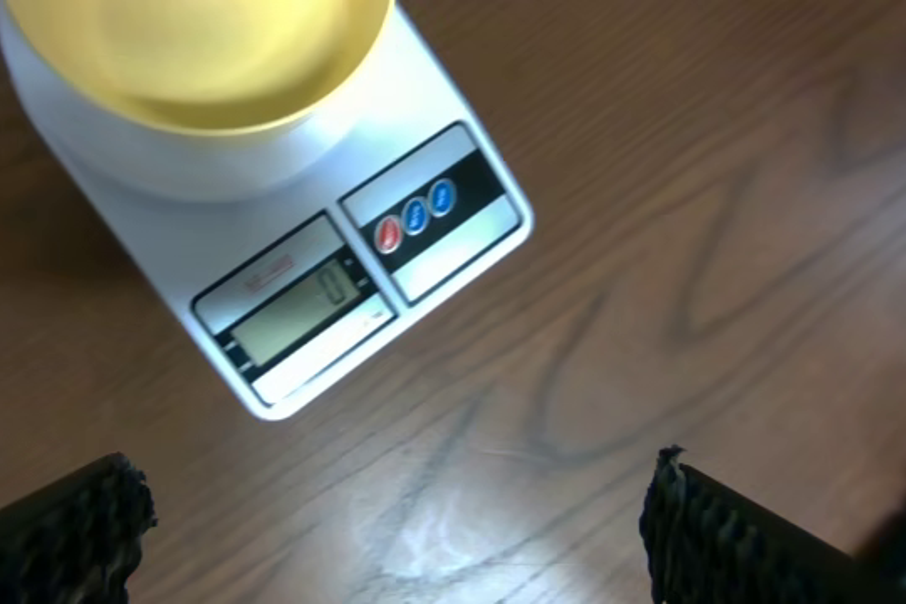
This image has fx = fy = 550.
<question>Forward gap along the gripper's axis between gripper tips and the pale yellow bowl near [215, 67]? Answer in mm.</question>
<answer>148 mm</answer>
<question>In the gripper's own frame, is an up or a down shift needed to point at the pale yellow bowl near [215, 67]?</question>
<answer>Up</answer>
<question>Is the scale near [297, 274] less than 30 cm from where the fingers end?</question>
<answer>Yes</answer>
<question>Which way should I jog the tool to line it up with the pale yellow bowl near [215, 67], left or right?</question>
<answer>Left</answer>
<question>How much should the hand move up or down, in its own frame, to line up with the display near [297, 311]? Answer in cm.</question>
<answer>3.0 cm down</answer>
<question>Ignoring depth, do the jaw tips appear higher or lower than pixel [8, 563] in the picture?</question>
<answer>Higher</answer>
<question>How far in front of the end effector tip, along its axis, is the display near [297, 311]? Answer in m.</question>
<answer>0.130 m</answer>
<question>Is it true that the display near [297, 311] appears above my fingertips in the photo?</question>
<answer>Yes</answer>
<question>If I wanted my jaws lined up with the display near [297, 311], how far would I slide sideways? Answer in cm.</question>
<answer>4.2 cm to the left</answer>
